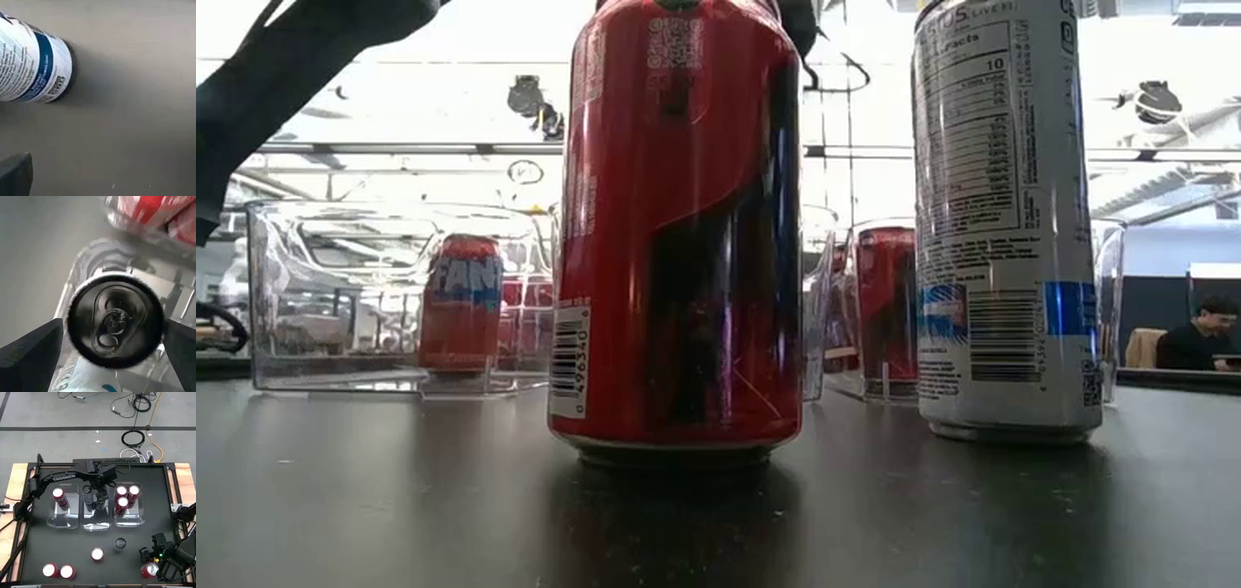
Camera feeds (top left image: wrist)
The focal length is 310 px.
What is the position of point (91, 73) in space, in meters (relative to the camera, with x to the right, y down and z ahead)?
(-0.005, -0.019, 0.248)

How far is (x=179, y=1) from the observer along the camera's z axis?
0.223m

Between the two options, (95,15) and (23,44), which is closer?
(23,44)

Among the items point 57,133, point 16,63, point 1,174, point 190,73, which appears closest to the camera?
point 1,174

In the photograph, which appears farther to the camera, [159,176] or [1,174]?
[159,176]

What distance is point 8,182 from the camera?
87 mm

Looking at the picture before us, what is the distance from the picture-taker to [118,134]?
236 millimetres

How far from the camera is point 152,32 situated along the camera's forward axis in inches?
9.05

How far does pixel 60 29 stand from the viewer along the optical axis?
0.262 meters

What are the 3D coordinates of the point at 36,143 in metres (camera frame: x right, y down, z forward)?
(-0.051, 0.039, 0.266)

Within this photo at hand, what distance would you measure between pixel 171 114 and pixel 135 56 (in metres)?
0.052

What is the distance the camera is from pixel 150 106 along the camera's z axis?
0.228 meters

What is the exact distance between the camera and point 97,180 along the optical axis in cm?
24.2

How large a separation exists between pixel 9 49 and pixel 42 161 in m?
0.115

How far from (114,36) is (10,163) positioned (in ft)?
0.546

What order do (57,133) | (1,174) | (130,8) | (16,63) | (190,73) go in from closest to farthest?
(1,174)
(16,63)
(190,73)
(130,8)
(57,133)

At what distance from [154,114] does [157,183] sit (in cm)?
5.0

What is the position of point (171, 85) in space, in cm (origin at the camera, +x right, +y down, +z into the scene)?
(5.3, -0.9, 22.2)

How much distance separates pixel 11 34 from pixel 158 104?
0.361ft

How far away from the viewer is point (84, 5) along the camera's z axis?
0.834 feet

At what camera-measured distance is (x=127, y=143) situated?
23.4cm

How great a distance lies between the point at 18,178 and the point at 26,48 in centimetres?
11.6
